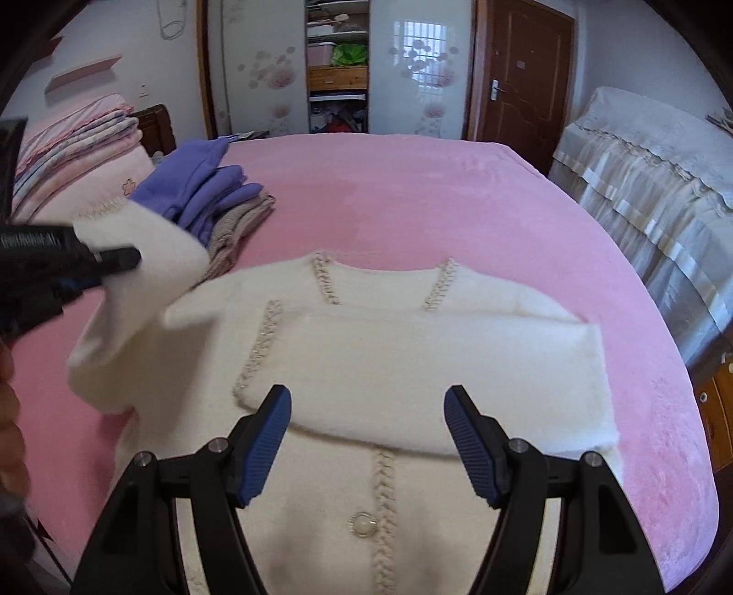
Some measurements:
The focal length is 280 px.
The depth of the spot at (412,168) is 29.9 inches.
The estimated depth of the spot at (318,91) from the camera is 63.7 inches.
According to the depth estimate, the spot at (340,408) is 9.7 inches from the camera.
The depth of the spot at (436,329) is 12.3 inches.
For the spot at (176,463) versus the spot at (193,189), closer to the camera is the spot at (176,463).
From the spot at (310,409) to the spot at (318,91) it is 90.1 inches.
